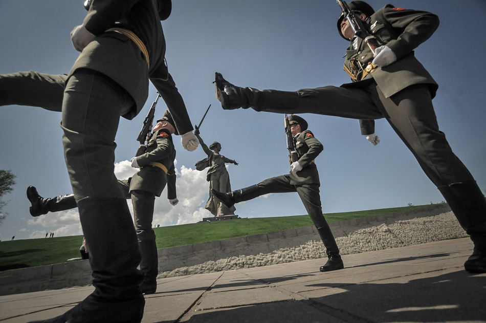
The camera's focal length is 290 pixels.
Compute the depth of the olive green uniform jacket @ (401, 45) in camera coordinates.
140.6 centimetres from the camera.
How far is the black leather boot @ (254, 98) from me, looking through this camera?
135.6 centimetres from the camera.
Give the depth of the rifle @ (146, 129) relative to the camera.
About 310.4 centimetres from the camera.
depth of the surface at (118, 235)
Estimated at 93.2 centimetres.
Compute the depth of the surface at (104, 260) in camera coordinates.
Approximately 91.4 centimetres.
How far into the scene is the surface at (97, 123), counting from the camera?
99.5 centimetres, roughly.
